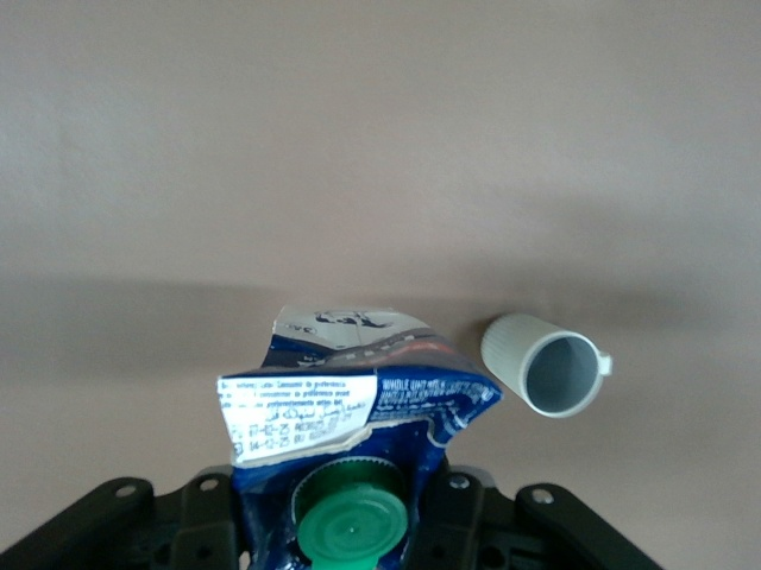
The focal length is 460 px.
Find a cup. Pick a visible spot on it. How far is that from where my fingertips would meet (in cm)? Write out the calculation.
Where the fingertips would meet: pixel (355, 464), depth ≈ 16.4 cm
Cup: pixel (577, 368), depth ≈ 45.6 cm
Ahead = object depth - fingertip depth = 45.6 - 16.4 = 29.2 cm
Right of the fingertips ≈ 20.2 cm
Down from the fingertips ≈ 1.6 cm
Distance = sqrt(ahead^2 + right^2 + down^2) = sqrt(29.2^2 + 20.2^2 + 1.6^2) = 35.5 cm
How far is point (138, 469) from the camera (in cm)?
44.6
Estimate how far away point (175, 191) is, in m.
0.409
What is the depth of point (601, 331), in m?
0.524
